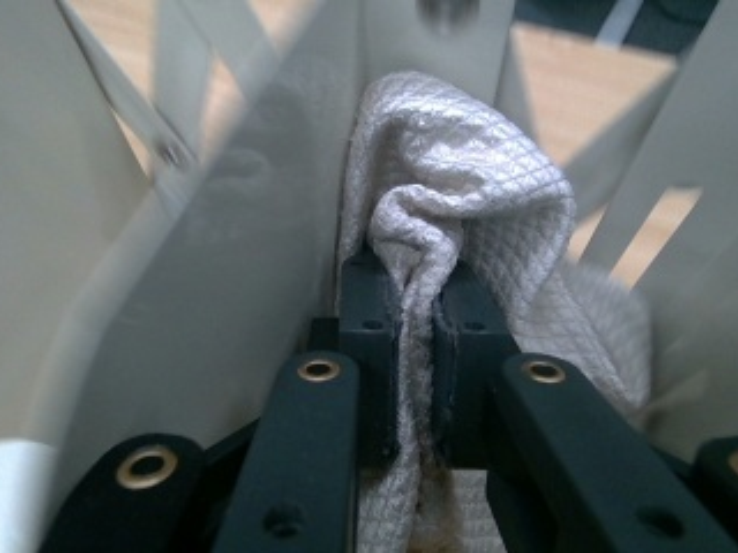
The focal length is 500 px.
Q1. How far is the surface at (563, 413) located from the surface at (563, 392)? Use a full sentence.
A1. Taking depth into account, the surface at (563, 413) and the surface at (563, 392) are 0.2 inches apart.

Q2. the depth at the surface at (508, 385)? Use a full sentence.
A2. The z-distance from the camera to the surface at (508, 385) is 2.6 inches.

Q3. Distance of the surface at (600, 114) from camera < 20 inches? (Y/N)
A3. Y

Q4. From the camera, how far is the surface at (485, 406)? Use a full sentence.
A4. The surface at (485, 406) lies at roughly 3.0 inches from the camera.

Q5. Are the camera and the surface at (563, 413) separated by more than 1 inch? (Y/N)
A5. Y

